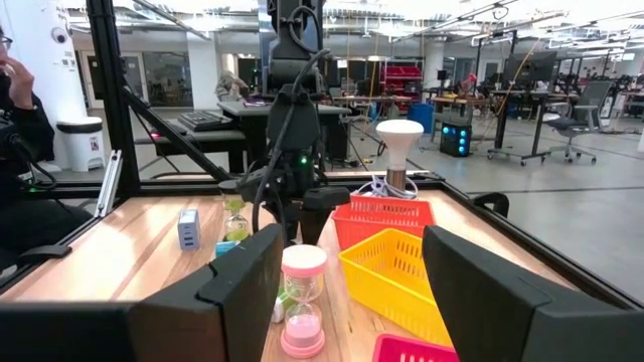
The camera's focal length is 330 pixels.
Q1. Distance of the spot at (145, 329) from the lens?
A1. Depth: 0.038 m.

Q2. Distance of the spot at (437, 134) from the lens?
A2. Depth: 4.666 m.

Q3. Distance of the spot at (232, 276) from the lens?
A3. Depth: 0.069 m.

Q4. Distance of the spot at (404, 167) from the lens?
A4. Depth: 0.690 m.

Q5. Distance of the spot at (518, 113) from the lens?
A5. Depth: 4.868 m.

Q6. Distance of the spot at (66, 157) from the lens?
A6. Depth: 3.139 m.

